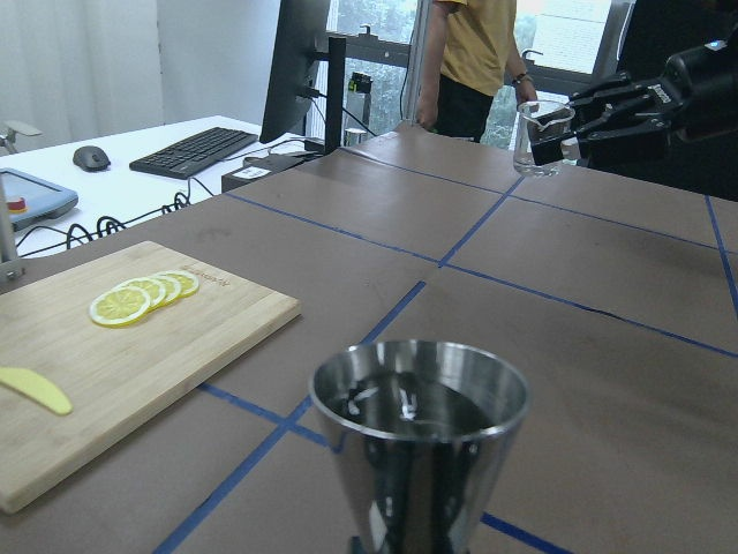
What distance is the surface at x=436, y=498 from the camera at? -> approximately 104 mm
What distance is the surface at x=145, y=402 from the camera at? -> approximately 433 mm
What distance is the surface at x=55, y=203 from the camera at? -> approximately 971 mm
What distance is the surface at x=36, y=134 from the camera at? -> approximately 1843 mm
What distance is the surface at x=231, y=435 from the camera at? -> approximately 436 mm
